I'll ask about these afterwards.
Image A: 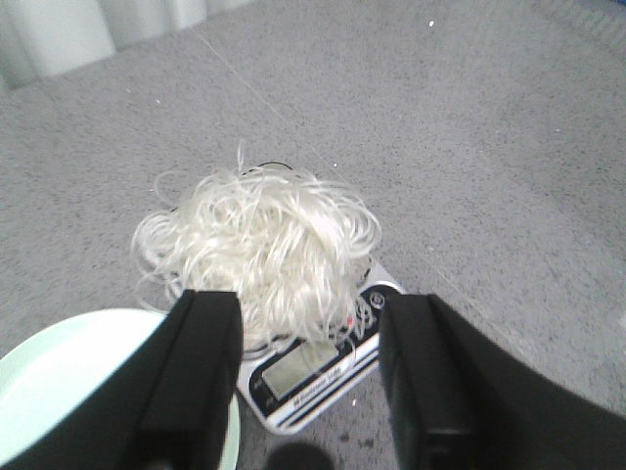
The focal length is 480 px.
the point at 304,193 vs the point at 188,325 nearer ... the point at 188,325
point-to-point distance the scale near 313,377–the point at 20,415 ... 20.1cm
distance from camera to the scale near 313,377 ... 34.2cm
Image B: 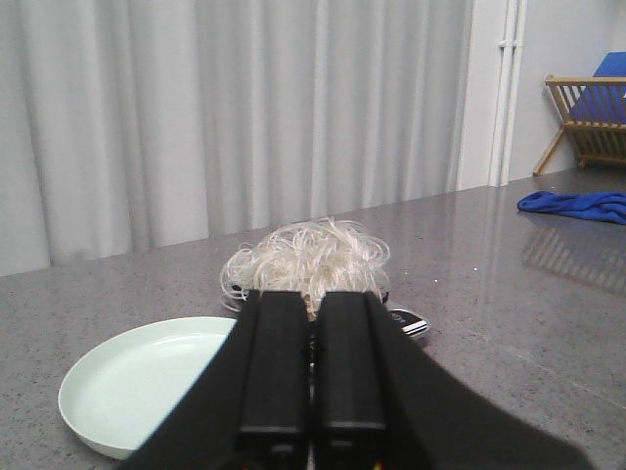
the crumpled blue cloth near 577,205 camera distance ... 97.7cm
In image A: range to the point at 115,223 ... 43.1cm
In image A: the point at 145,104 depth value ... 52.3cm
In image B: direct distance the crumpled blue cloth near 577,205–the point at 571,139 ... 54.7cm
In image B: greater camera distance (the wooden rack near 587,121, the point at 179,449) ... the wooden rack near 587,121
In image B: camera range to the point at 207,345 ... 47.3cm
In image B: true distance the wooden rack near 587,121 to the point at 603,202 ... 48.8cm
